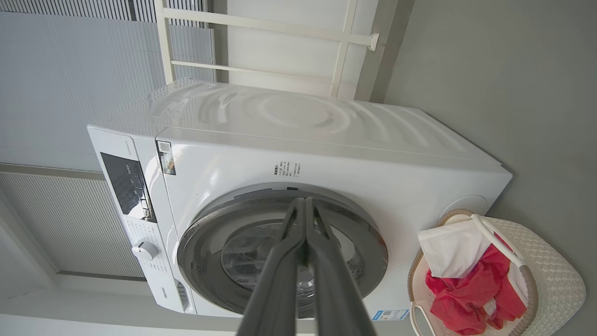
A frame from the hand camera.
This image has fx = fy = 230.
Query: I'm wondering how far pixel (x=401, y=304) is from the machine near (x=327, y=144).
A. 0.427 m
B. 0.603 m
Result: B
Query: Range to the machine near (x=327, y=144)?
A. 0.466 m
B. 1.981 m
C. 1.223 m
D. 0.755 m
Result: A
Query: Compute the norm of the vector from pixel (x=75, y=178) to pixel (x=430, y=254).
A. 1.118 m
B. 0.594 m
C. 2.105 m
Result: C
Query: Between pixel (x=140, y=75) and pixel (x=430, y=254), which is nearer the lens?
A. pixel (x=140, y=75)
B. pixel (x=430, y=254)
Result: B
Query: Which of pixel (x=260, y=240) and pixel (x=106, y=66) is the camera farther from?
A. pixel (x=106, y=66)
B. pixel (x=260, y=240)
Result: A
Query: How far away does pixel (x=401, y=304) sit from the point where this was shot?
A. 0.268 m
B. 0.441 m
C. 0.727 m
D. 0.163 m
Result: C
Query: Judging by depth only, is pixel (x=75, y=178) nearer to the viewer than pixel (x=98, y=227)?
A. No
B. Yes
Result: B
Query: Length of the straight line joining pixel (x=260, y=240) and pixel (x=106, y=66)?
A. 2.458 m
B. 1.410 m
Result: B
